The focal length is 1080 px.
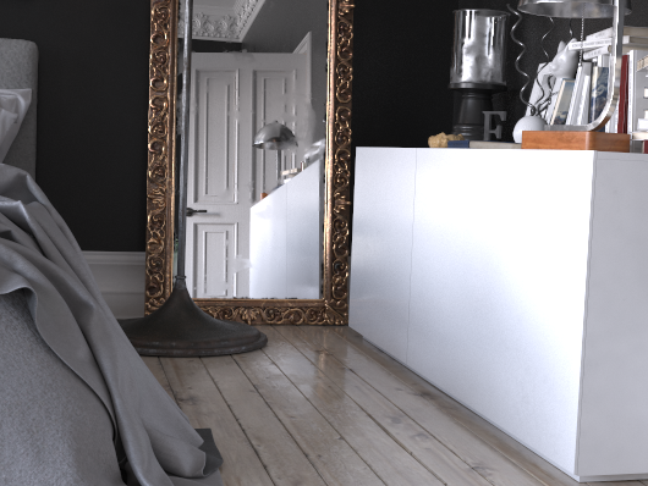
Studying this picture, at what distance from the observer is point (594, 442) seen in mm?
2766

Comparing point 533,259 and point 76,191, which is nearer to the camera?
point 533,259

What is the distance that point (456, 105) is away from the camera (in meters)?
5.62

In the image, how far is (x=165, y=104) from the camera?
5.20 metres

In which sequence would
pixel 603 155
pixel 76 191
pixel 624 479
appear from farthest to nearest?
pixel 76 191 > pixel 624 479 > pixel 603 155

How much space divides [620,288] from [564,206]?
0.27m

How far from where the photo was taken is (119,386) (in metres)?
2.64

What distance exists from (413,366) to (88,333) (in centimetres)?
167

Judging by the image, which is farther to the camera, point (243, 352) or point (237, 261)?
point (237, 261)

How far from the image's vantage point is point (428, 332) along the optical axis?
3935mm

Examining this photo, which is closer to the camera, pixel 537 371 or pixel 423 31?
pixel 537 371

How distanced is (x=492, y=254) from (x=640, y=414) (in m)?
0.76

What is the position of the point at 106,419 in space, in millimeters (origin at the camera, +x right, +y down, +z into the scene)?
(-505, 413, 2577)

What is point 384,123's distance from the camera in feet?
18.3

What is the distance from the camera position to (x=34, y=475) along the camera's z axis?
7.84ft

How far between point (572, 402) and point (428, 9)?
3250 mm

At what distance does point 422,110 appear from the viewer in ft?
18.5

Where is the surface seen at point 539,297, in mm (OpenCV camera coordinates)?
(603, 152, 2991)

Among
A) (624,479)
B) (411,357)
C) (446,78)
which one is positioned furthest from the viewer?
(446,78)

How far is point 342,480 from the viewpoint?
111 inches

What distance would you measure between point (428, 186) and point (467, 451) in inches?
46.2

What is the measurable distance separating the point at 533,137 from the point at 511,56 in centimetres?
192

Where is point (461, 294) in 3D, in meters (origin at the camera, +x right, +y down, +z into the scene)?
(0.46, 0.17, 3.61)
